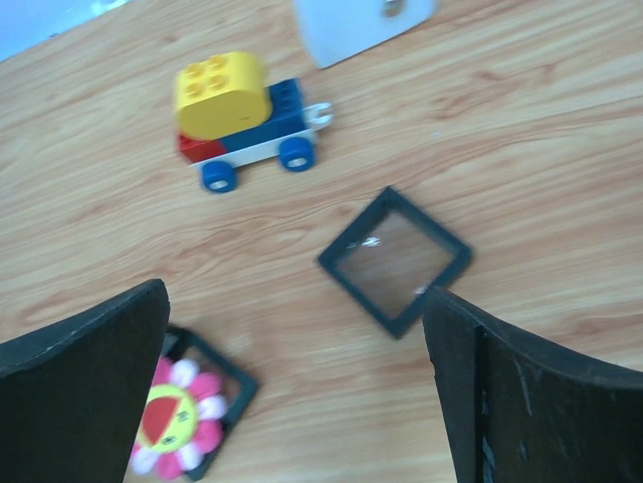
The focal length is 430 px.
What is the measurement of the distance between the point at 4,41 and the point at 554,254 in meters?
0.639

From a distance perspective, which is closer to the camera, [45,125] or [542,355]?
[542,355]

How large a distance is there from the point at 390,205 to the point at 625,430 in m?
0.233

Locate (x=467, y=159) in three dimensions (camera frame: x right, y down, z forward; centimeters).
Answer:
(9.8, -5.5, 29.1)

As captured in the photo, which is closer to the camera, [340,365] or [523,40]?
[340,365]

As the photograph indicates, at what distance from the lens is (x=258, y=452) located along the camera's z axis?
0.856 feet

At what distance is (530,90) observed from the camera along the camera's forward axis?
0.296m

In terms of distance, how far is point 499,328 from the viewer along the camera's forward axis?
0.332ft

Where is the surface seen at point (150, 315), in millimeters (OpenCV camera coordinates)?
(-53, 23, 131)

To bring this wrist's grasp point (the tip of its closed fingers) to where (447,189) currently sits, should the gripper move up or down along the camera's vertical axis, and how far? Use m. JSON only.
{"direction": "up", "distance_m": 0.051}

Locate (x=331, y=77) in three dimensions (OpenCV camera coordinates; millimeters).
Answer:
(8, -133, 351)

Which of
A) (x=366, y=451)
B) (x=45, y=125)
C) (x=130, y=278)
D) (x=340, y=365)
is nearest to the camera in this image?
(x=366, y=451)

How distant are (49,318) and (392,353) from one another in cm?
28.0

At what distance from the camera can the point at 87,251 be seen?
1.184ft

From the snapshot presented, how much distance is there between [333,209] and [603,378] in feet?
0.808

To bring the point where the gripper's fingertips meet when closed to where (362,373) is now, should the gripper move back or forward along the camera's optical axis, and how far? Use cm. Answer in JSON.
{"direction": "forward", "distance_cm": 11.1}

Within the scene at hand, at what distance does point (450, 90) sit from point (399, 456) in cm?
24.6

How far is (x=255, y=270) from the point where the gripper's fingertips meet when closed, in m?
0.162

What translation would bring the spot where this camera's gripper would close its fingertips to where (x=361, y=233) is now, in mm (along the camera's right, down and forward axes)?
(35, -22, 136)

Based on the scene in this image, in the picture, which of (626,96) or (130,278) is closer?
(626,96)

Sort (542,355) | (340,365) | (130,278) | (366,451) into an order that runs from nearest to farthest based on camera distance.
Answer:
(542,355), (366,451), (340,365), (130,278)

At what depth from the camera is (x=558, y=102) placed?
0.941 ft

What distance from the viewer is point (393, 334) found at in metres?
0.245

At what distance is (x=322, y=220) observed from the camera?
0.306m

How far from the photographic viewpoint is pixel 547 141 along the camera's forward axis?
0.917ft

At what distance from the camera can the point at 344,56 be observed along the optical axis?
351 millimetres

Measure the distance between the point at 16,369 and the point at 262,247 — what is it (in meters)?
0.239
